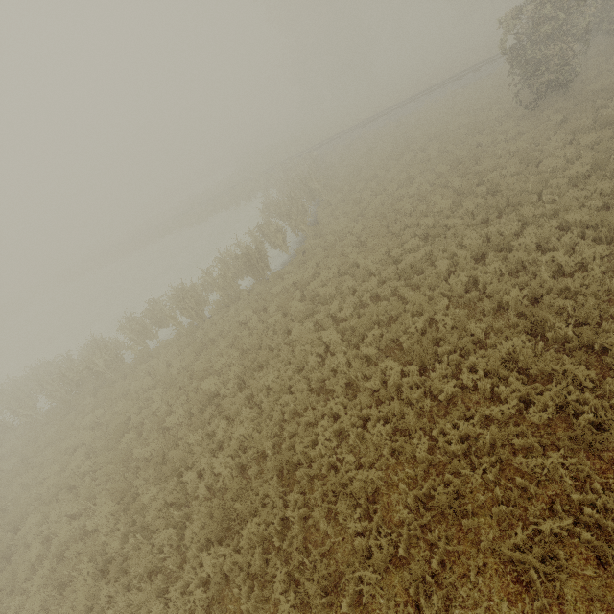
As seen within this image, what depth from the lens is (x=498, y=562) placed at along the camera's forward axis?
195 inches

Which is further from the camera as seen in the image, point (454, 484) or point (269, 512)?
point (269, 512)

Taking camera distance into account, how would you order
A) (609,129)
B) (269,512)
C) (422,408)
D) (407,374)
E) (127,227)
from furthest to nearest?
1. (127,227)
2. (609,129)
3. (407,374)
4. (422,408)
5. (269,512)

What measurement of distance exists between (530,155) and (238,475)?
15820mm

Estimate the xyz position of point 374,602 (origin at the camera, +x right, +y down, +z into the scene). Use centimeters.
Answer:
(116, 510, 529)

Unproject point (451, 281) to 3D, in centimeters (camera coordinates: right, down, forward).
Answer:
(441, -78, 938)

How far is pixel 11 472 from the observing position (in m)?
13.8

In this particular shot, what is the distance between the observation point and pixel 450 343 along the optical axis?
827 centimetres

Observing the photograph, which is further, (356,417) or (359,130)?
(359,130)

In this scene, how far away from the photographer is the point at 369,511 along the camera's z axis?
20.7 feet

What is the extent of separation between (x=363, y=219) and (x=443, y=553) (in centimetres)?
1323

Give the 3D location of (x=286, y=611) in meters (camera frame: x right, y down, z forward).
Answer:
(-0.36, 5.29, 5.34)

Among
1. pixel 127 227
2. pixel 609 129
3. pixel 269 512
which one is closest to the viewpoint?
pixel 269 512

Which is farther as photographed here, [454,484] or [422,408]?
[422,408]

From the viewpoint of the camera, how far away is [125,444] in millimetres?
10867

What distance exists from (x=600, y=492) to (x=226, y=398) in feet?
30.1

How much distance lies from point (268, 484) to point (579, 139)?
53.6ft

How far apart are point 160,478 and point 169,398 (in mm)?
2888

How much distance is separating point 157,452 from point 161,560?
311 centimetres

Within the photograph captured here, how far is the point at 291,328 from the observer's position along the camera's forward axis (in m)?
11.9

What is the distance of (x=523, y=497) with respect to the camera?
5.40 m

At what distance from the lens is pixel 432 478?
624cm
